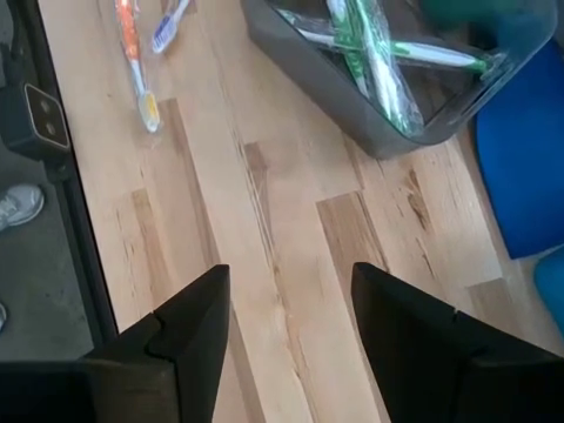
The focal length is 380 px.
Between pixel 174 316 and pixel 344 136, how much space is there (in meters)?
0.279

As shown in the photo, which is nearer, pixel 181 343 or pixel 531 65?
pixel 181 343

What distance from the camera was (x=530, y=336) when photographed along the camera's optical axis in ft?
1.051

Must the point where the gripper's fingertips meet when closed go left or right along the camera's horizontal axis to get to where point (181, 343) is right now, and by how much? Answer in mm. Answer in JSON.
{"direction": "left", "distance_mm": 21}

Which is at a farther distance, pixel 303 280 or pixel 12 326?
pixel 12 326

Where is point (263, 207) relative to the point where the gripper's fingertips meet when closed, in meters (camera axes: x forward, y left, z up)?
(0.208, 0.020, 0.022)

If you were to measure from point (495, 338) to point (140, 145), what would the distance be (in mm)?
306

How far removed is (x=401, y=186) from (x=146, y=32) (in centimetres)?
25.7

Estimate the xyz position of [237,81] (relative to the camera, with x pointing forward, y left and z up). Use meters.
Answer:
(0.327, 0.038, 0.112)

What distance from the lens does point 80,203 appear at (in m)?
0.309

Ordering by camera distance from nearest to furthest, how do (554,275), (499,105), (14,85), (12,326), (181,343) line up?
1. (181,343)
2. (14,85)
3. (554,275)
4. (499,105)
5. (12,326)

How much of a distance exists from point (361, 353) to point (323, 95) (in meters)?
0.207

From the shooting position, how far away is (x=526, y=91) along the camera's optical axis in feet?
1.098

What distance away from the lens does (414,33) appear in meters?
0.337

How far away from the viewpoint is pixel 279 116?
0.326 m

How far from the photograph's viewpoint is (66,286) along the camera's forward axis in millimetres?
1098

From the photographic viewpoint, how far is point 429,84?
12.95 inches

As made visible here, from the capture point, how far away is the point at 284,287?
0.313 meters

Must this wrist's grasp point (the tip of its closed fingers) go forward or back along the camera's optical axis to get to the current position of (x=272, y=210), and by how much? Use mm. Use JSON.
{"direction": "forward", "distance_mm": 209}

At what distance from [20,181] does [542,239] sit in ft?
4.195

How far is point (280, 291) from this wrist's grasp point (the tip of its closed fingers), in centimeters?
20.8

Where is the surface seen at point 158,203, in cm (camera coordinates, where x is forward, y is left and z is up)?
(31.3, 10.4, 0.6)

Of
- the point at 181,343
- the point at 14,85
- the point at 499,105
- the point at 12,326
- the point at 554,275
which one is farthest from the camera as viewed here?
the point at 12,326

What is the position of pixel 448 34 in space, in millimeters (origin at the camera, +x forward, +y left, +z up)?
(337, -144, 154)

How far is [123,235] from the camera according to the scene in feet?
1.015

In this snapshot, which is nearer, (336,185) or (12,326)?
(336,185)

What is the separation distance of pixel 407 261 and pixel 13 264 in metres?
1.203
